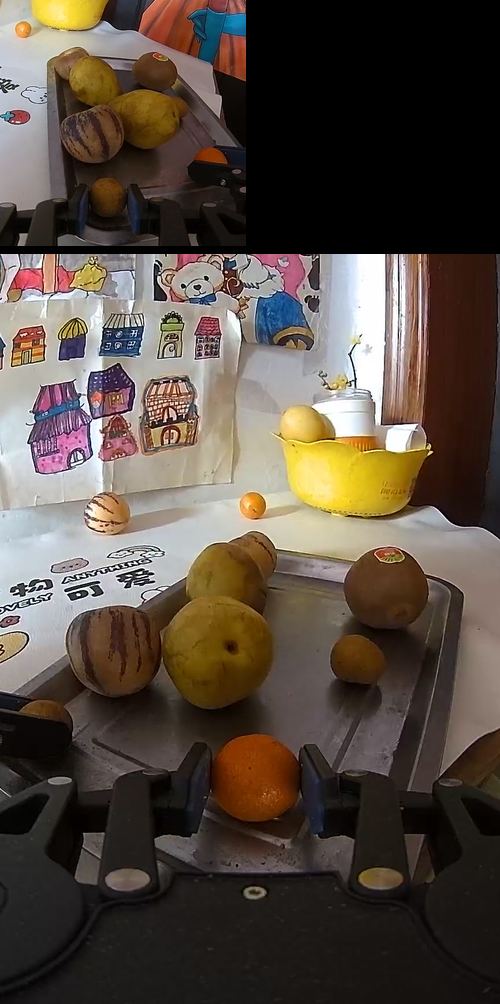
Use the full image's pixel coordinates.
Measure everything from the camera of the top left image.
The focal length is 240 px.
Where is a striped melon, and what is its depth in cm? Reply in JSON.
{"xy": [91, 134], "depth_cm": 17.8}
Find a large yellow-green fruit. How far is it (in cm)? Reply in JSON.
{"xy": [146, 118], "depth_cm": 20.3}
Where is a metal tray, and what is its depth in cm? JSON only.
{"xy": [199, 131], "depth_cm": 27.7}
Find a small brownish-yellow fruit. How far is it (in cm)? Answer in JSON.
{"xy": [108, 198], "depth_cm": 13.8}
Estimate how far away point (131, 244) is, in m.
0.150
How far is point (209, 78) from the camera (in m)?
0.462
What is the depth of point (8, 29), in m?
0.464
